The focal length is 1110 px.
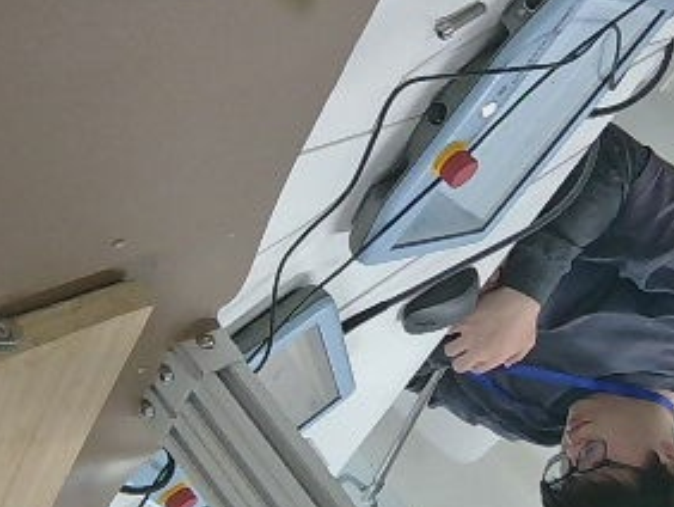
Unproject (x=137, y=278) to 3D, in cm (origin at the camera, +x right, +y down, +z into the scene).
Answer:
(-8.5, 1.1, 48.0)

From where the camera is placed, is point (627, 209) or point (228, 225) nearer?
point (228, 225)

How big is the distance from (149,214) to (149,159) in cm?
3.7

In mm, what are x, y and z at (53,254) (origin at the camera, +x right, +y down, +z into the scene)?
(-105, 0, 423)

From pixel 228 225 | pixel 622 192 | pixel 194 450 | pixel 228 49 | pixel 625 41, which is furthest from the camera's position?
pixel 622 192

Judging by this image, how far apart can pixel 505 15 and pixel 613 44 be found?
14.6 centimetres

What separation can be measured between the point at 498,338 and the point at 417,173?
2.014 feet

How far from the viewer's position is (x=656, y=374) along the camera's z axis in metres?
1.523

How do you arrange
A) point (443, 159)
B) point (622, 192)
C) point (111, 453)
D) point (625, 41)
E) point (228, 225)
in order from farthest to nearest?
point (622, 192), point (625, 41), point (443, 159), point (111, 453), point (228, 225)

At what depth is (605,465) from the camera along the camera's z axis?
1490 millimetres

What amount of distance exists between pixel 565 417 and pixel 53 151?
134.1cm

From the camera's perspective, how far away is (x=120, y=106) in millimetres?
375

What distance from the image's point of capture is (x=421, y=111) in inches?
31.89

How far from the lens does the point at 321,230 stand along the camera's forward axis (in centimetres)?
86.7

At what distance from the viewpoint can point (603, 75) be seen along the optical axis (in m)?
0.927

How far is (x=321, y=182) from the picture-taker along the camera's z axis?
0.798 metres

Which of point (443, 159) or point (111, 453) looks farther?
point (443, 159)

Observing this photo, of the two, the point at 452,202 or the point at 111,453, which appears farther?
the point at 452,202

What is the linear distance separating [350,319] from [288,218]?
0.274m

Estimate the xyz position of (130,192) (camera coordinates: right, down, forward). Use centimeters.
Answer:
(-7.7, -2.3, 42.1)

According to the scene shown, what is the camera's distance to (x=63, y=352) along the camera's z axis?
0.449m

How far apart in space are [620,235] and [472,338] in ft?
0.794

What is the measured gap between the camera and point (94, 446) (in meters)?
0.580
